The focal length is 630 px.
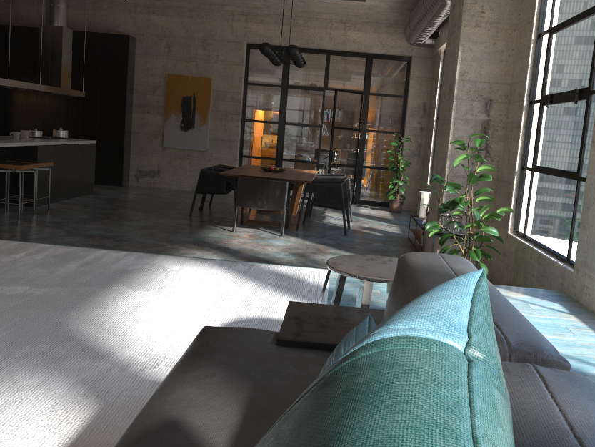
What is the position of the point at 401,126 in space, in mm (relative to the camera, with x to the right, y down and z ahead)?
(2168, -2005, 13061)

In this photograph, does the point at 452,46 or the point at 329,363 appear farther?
the point at 452,46

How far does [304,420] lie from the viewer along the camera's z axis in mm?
574

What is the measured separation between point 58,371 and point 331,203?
683cm

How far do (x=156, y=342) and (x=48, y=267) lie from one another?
1.53 m

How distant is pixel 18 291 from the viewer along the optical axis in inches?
136

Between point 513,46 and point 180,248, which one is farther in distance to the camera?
point 180,248

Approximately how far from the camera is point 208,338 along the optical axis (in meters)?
1.86

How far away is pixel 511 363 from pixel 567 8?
5.06m

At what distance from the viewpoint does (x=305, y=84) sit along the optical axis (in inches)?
515

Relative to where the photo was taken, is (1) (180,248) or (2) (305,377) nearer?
(2) (305,377)

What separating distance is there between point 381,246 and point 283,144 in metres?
5.43

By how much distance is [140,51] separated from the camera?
13.0m

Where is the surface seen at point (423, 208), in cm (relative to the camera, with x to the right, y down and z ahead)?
(179, -21, 898)

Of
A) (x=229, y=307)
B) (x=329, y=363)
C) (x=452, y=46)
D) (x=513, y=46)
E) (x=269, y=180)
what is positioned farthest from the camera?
(x=269, y=180)

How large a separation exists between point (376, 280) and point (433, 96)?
1058cm

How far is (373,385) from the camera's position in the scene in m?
0.55

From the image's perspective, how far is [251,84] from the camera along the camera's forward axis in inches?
518

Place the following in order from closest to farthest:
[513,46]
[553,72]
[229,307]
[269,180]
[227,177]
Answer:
[229,307], [553,72], [513,46], [269,180], [227,177]

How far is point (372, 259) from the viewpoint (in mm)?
2637

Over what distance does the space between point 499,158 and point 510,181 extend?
0.49 m

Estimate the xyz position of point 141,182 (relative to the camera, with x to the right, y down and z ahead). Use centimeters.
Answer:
(-328, -87, 1338)

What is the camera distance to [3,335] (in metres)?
2.79
